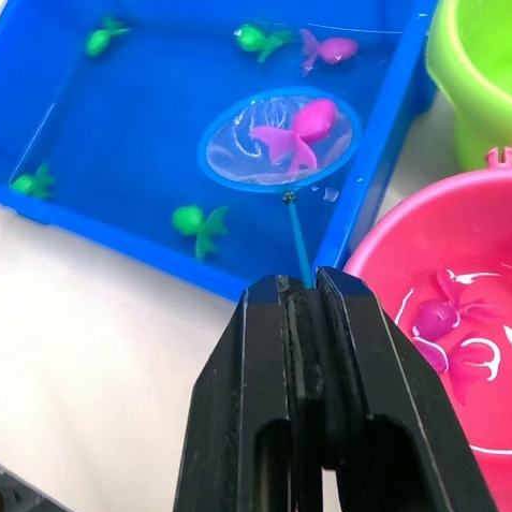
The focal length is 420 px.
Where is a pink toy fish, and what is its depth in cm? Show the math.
Pixel: (333, 50)
Edges: (303, 52), (358, 49)
Apparent size = √((358 − 303)² + (52 − 49)²) = 55 px
Physical size ≈ 3.3 cm
Depth = focal length × physical size ÷ apparent size = 420 × 3.3 ÷ 55 = 25.2 cm
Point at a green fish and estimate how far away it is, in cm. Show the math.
Pixel: (252, 38)
Edges: (258, 61), (263, 33)
Apparent size = √((263 − 258)² + (61 − 33)²) = 28 px
Physical size ≈ 1.9 cm
Depth = focal length × physical size ÷ apparent size = 420 × 1.9 ÷ 28 = 28.5 cm
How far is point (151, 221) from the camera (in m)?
0.265
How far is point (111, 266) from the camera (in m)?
0.254
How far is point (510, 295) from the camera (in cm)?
18.5
